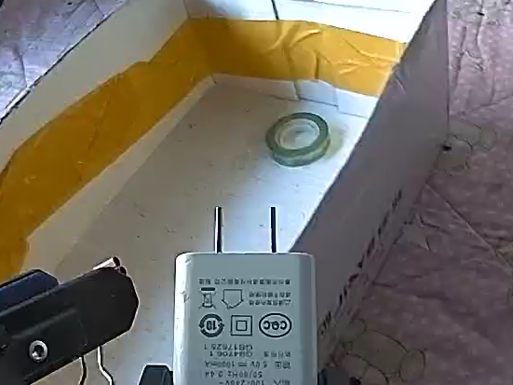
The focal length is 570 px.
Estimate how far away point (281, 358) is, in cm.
11.3
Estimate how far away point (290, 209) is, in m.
0.39
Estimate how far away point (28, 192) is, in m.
0.38
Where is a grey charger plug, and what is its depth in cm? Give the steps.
Location: (245, 369)
Edge pixels: (174, 328), (316, 328)
Apparent size = 316 - 174 = 142 px
Actual size: about 2.9 cm
Depth = focal length * actual size / apparent size = 570 * 2.9 / 142 = 11.6 cm
